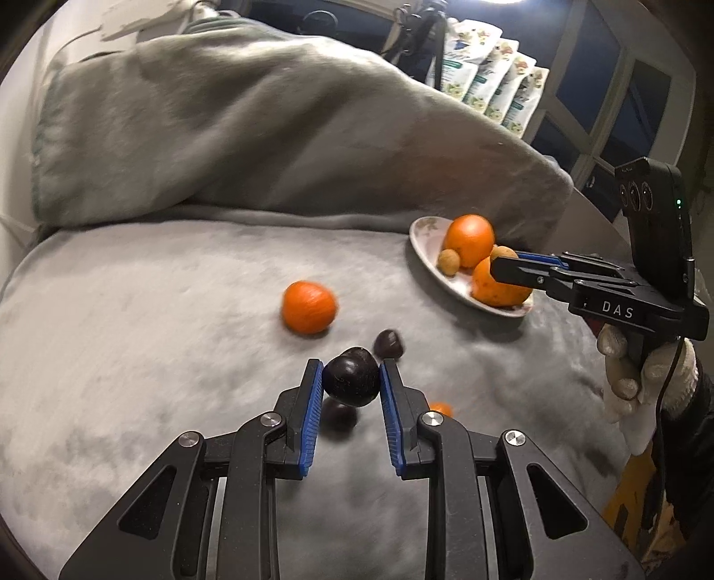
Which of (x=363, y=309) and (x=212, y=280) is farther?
(x=363, y=309)

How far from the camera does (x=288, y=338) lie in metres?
0.192

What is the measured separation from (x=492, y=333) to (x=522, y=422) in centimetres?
10.3

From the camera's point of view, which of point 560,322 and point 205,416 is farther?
point 560,322

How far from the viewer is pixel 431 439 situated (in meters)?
0.073

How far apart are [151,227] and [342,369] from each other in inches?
9.99

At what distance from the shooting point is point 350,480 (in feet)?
0.435

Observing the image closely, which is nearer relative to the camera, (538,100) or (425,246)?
(425,246)

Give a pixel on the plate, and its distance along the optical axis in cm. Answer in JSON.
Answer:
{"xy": [424, 232], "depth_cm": 32.7}

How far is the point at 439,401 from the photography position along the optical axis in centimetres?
18.8

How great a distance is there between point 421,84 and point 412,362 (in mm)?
288

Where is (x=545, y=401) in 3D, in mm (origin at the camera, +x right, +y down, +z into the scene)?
(194, 106, 209)

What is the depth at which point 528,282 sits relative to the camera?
15.4 centimetres

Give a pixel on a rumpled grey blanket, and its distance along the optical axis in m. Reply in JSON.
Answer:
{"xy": [249, 134], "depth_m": 0.206}

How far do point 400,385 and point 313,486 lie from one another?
0.086 meters

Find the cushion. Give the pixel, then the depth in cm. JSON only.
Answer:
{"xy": [155, 335], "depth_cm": 15.5}

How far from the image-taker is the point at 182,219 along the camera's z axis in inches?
9.67

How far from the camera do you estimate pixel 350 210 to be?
324 millimetres

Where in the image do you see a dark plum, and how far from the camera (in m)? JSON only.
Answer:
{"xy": [352, 377], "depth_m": 0.110}

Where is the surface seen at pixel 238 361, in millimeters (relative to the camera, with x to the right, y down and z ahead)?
(-75, 43, 167)

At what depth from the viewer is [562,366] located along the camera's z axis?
0.833 feet
